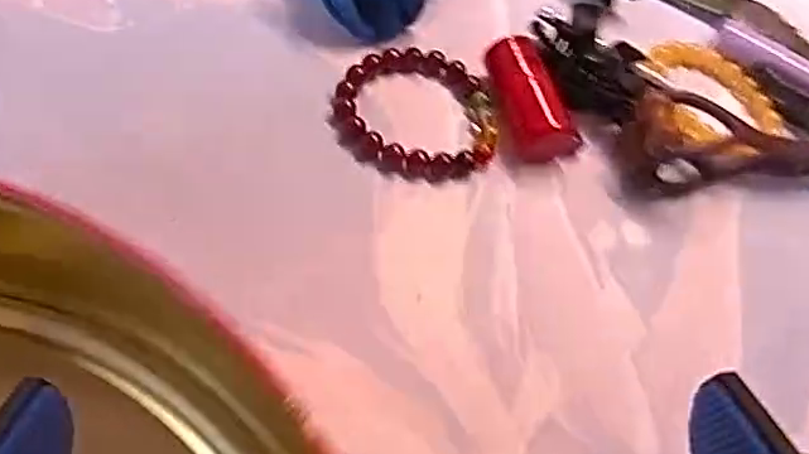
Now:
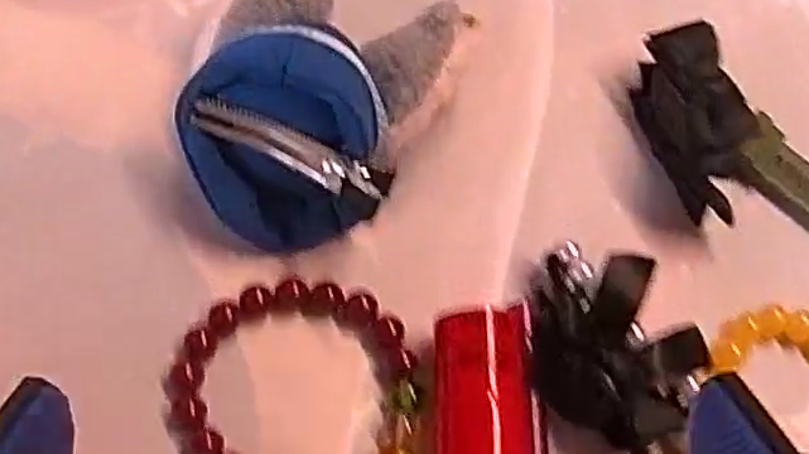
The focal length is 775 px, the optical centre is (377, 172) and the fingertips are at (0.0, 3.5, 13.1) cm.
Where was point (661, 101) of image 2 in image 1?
out of view
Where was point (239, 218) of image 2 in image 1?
[349, 20]
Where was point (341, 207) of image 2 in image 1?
[409, 5]
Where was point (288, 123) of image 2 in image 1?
out of view
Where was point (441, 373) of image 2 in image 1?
[497, 83]
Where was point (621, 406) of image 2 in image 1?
[607, 78]
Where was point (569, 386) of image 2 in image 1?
[569, 84]
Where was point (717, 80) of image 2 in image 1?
out of view
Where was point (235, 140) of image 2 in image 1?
out of view
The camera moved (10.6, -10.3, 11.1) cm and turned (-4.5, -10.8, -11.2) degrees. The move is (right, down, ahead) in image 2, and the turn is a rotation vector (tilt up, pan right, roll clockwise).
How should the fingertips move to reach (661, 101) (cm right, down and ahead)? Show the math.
Match in image 1: out of view, so can't triangulate
Depth ≈ 25.1 cm
Right of the camera ≈ 9.7 cm
Down from the camera ≈ -2.4 cm
From the fingertips = (right, down, depth) − fingertips = (9.7, -2.4, 25.1) − (0.0, 3.5, 13.1) = (9.7, -5.9, 12.0) cm
If I closed now, would that point be between the fingertips? no
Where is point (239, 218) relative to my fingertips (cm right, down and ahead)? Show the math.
Match in image 1: (349, 20)
Lens distortion: small
Corrected for the turn = (349, 20) rotated by (4.5, 10.8, 11.2) degrees = (533, -35)
Disparity in x = 533 − 239 = 294 px
Pixels from centre = 533 − 377 = 156 px
Depth = (focal length × move right − pixels from centre × move ahead) / disparity = (775 × 10.6 − 156 × 11.1) / 294 = (8215 − 1731.6) / 294 = 6483.4 / 294 = 22.1 cm
Right of the camera = (x − centre x) × depth / focal length = (239 − 377) × 22.1 / 775 = -3.9 cm
Down from the camera = (y − centre y) × depth / focal length = (218 − 172) × 22.1 / 775 = 1.3 cm
From the fingertips = (right, down, depth) − fingertips = (-3.9, 1.3, 22.1) − (0.0, 3.5, 13.1) = (-3.9, -2.2, 9.0) cm
If I closed now, would that point be between the fingertips? no
